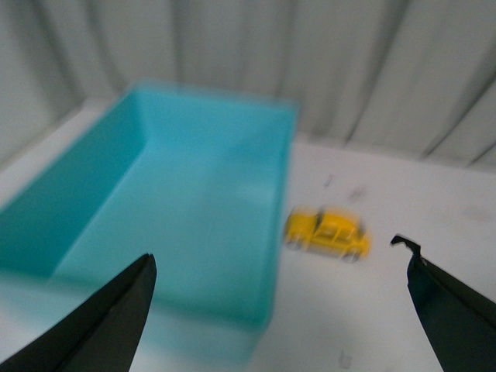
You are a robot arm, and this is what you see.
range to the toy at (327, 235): 36.2 cm
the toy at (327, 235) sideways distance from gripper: Right: 8.5 cm
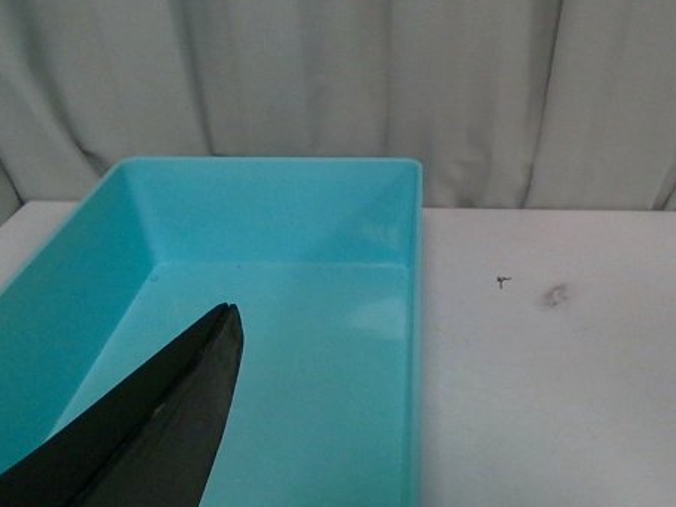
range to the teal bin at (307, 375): 41.1 cm
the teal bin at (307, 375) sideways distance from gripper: Left: 8.5 cm
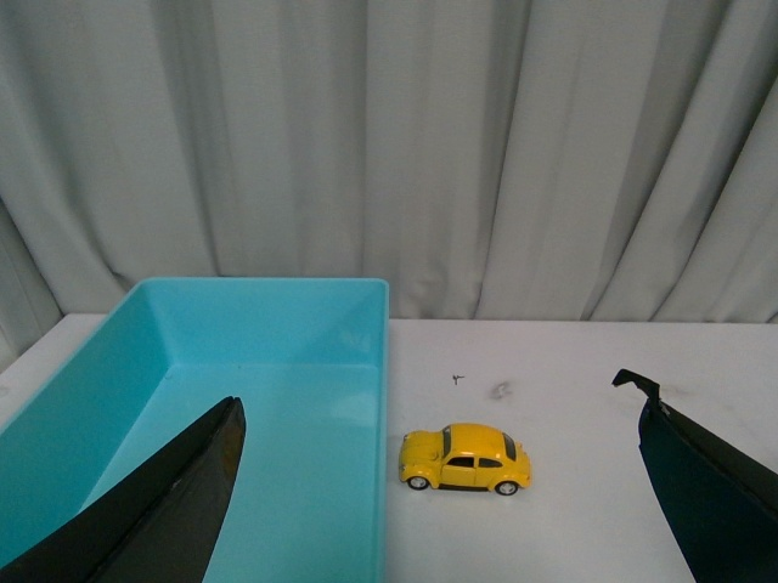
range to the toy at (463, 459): 36.6 cm
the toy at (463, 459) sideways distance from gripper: Right: 4.8 cm
